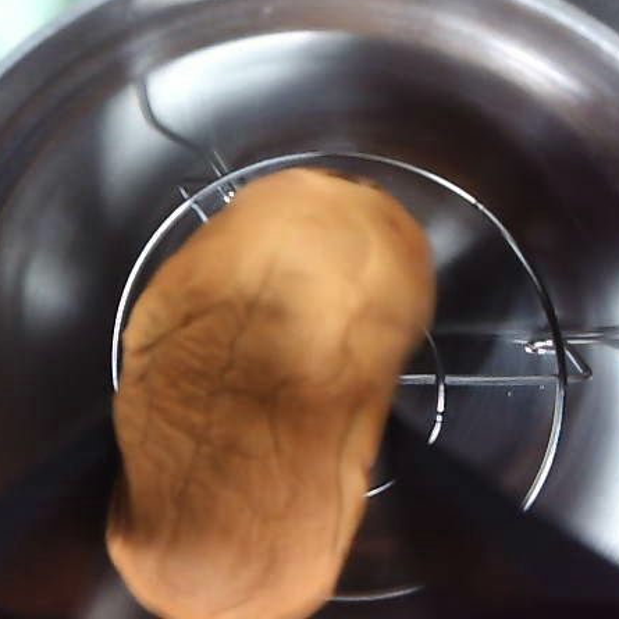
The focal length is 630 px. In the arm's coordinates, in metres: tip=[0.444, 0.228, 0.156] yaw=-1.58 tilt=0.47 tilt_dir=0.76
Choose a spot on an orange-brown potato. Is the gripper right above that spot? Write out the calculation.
Orange-brown potato: pixel (264, 398)
Going straight down, the gripper lands at: (252, 433)
Offset right in the picture ~ 0.010 m
Offset up in the picture ~ 0.013 m
Picture right, in the arm's axes = (cos(yaw), sin(yaw)) = (cos(-1.58), sin(-1.58)) = (-0.009, -1.000)
Picture up, in the arm's axes = (-sin(yaw), cos(yaw)) = (1.000, -0.009)
Move = offset right * picture right + offset up * picture up = 0.010 * (-0.009, -1.000) + 0.013 * (1.000, -0.009) = (0.013, -0.010) m
Goal = tip + move = (0.444, 0.228) + (0.013, -0.010) = (0.457, 0.218) m
Length of the move = sqrt(0.013**2 + (-0.010)**2) = 0.016 m
Lined up (within 0.02 m)? 0.016 < 0.02, so yes
